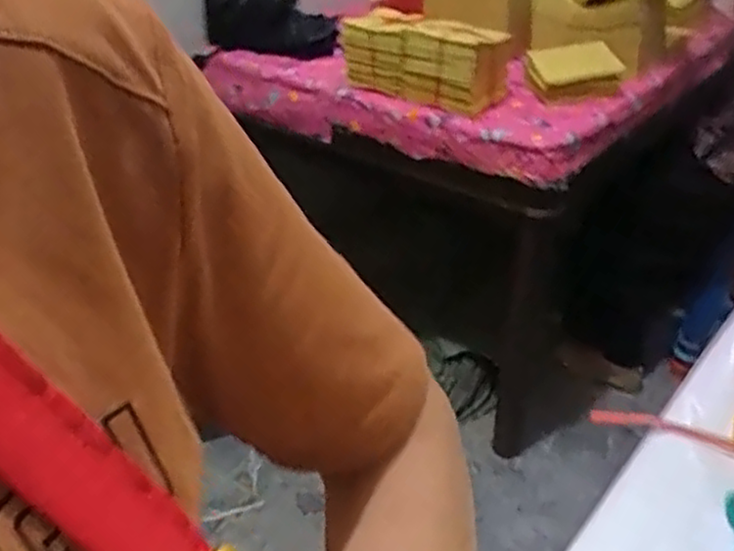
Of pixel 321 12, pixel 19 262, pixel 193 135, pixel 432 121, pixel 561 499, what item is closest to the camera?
pixel 19 262

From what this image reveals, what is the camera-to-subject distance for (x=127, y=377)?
0.20m

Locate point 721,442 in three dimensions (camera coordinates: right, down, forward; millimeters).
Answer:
(280, 132, 577)

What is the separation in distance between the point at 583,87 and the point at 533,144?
28.6cm

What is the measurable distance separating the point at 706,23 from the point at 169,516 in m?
1.99

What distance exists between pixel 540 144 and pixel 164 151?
3.949 feet

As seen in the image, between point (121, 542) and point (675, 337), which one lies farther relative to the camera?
point (675, 337)

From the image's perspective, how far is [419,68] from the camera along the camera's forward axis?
144.9 centimetres

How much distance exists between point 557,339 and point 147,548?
2.13 meters

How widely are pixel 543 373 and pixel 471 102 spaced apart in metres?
1.14

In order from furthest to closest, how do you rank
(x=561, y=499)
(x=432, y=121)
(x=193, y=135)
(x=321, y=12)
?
(x=321, y=12), (x=561, y=499), (x=432, y=121), (x=193, y=135)

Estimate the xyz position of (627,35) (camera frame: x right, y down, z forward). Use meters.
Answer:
(0.562, -0.517, 1.573)

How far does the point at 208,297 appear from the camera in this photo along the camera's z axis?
242mm

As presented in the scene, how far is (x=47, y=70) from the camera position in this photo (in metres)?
0.19

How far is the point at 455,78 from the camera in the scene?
1.41 m

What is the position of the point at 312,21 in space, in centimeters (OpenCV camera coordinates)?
(-14.4, -67.4, 193.8)

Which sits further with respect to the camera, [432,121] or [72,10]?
[432,121]

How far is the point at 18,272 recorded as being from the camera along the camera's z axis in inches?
7.09

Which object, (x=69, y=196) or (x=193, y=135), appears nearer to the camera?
(x=69, y=196)

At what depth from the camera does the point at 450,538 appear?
1.047 ft

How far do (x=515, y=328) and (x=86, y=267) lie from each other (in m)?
2.20

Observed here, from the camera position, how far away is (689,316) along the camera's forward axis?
1960 mm

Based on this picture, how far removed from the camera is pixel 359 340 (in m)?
0.29
